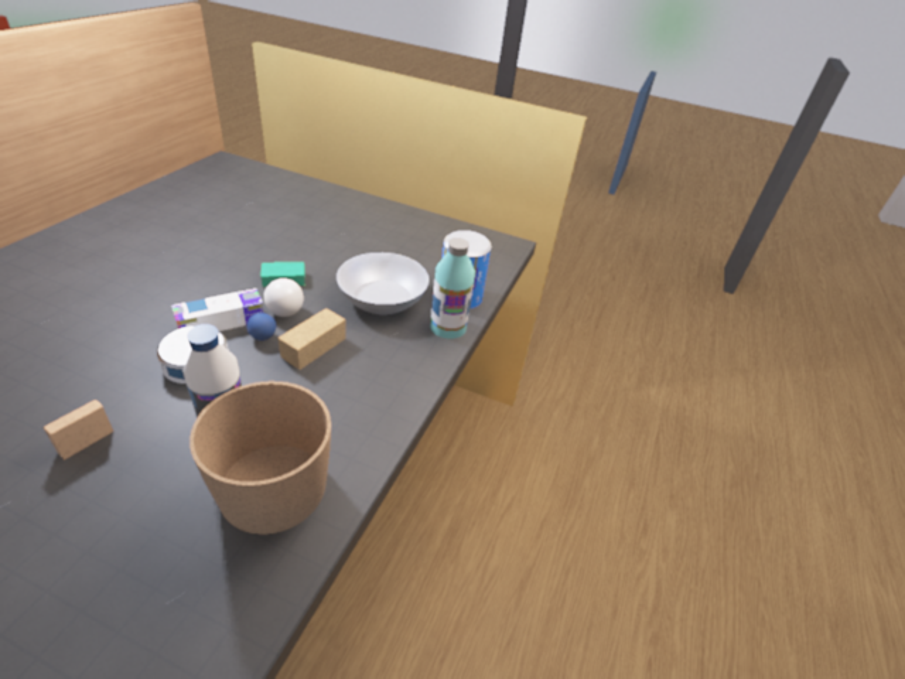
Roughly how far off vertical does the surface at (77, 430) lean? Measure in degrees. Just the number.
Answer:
1
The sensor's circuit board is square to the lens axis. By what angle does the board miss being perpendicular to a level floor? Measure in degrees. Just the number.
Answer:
40
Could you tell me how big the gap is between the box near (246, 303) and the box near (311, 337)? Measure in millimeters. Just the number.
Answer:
79
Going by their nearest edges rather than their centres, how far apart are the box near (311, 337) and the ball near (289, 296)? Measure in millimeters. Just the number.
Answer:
44
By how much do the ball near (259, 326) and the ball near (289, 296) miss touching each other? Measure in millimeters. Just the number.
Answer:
17
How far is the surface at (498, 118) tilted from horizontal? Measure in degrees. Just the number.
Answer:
90
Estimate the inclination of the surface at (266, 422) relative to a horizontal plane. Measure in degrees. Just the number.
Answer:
84
